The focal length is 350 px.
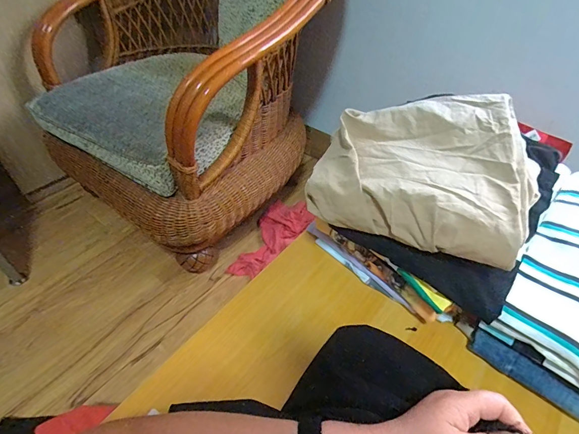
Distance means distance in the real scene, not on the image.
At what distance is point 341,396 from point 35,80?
4.052ft

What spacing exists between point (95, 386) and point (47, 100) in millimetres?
781

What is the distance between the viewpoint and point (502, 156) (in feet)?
1.22

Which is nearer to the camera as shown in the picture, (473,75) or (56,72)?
(473,75)

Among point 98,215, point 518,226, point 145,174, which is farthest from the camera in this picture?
point 98,215

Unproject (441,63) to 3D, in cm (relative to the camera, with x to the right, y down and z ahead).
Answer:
(43.1, -43.4, 100.1)

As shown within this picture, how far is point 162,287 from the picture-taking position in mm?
1078

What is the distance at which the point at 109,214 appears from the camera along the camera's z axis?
1.29 m

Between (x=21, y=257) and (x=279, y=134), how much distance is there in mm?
897

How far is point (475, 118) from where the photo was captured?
16.55 inches

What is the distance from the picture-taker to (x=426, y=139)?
43.9 cm

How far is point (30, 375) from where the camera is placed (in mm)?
894

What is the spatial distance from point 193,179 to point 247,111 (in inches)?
8.85

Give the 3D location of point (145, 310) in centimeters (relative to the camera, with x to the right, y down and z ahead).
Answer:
(-41.6, 27.0, 101.9)

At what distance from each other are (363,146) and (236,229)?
85.6 centimetres

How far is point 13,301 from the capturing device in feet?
3.35

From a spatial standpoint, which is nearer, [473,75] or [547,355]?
[547,355]

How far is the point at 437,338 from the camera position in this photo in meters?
0.44

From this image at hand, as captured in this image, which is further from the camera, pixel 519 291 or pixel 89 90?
pixel 89 90

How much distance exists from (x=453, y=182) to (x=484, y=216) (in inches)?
2.22

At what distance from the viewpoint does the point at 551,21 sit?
32.69 inches

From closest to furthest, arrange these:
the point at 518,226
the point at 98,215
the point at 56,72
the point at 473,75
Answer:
the point at 518,226
the point at 473,75
the point at 56,72
the point at 98,215

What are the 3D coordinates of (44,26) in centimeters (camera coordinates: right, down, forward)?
(-66.4, -51.5, 95.9)
